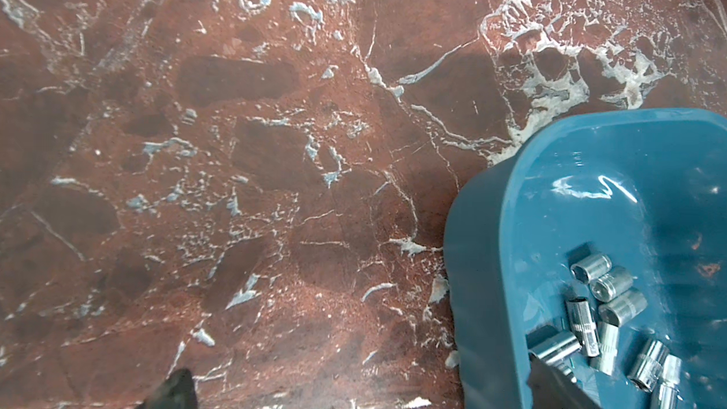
(1) Distance the end effector must still advance to come level with the shallow teal-blue plastic storage box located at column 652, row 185 (m)?
Solution: 0.137 meters
(2) How far must the arm move sideways so the gripper is aligned with the shallow teal-blue plastic storage box (m)?
Solution: 0.169 meters to the right
